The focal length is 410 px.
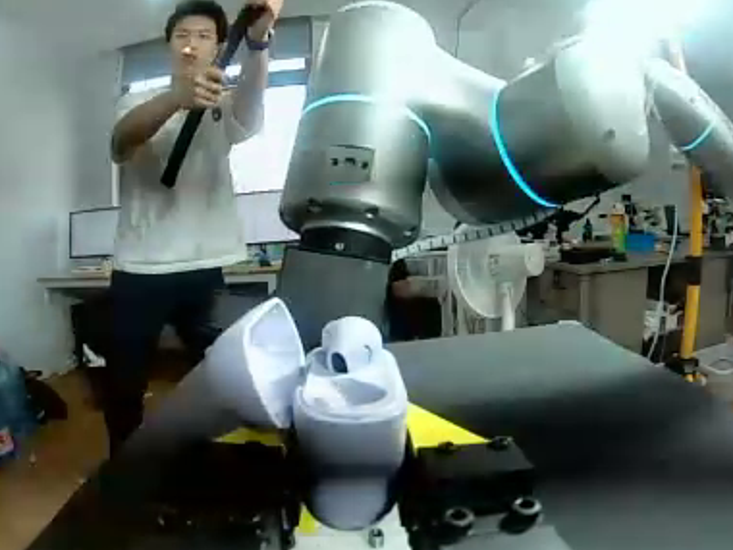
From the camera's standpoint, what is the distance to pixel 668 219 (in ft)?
8.485

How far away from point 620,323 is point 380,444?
5.518 feet

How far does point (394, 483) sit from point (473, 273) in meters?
1.171

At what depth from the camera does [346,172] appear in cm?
23.7

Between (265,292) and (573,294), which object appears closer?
(573,294)

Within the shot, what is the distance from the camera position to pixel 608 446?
308mm

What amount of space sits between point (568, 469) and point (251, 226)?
2.410 meters

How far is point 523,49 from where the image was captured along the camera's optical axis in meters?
2.538

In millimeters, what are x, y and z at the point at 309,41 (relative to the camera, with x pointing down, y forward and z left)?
(-1740, 2657, 413)

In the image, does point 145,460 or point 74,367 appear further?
point 74,367

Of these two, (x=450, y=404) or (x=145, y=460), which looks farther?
(x=450, y=404)

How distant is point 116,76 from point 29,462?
2.925 m

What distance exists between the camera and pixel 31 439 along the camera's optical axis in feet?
4.552

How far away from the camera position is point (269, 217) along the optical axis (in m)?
2.485

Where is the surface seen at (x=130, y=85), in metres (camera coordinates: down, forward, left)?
(-1.521, 2.634, 1.916)

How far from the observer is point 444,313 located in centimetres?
214.5

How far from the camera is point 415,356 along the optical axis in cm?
63.3

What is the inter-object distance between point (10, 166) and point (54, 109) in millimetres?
640

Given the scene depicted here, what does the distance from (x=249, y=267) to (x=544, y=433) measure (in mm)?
2044

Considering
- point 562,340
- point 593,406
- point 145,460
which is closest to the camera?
point 145,460

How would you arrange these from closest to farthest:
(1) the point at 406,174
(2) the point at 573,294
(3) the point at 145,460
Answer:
(1) the point at 406,174 < (3) the point at 145,460 < (2) the point at 573,294

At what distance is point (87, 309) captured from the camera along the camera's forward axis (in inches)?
93.95

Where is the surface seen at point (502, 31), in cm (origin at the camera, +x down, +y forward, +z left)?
(-179.6, 252.3, -104.3)
